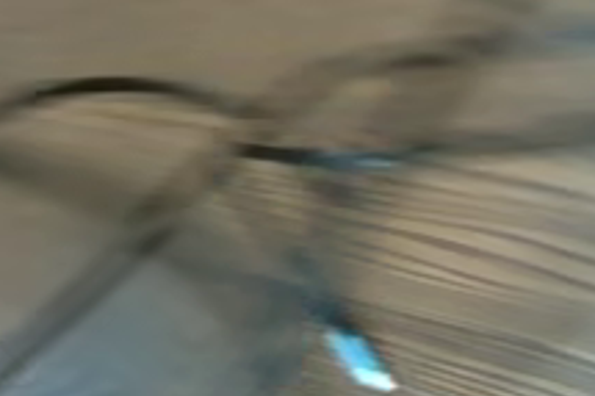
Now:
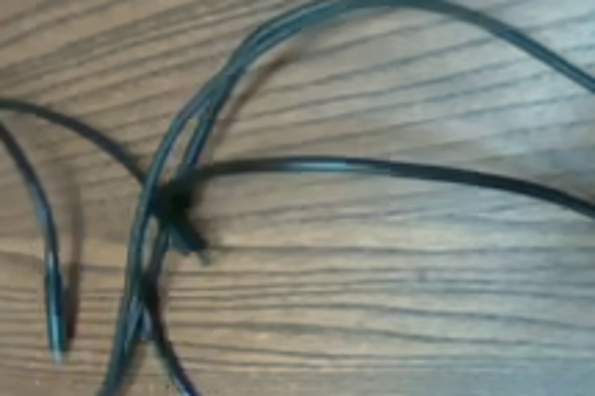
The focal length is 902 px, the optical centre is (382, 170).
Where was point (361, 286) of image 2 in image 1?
[531, 220]
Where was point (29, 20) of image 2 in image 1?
out of view
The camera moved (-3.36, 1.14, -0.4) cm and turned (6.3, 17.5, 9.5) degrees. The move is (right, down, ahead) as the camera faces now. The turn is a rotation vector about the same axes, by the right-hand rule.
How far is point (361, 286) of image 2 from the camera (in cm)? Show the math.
In image 1: (531, 220)
Lens distortion: small
Corrected for the turn = (531, 220) rotated by (-6.3, -17.5, -9.5) degrees = (269, 318)
Disparity in x = 269 - 361 = -92 px
Pixels from centre = 269 - 382 = -113 px
Depth = (focal length * move right - pixels from centre * move ahead) / disparity = (902 * (-3.36) - (-113) * (-0.4)) / (-92) = (-3030.72 - 45.2) / (-92) = -3075.92 / (-92) = 33.4 cm
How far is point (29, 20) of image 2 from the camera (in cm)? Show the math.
In image 1: out of view, so can't triangulate
Depth ≈ 37.0 cm
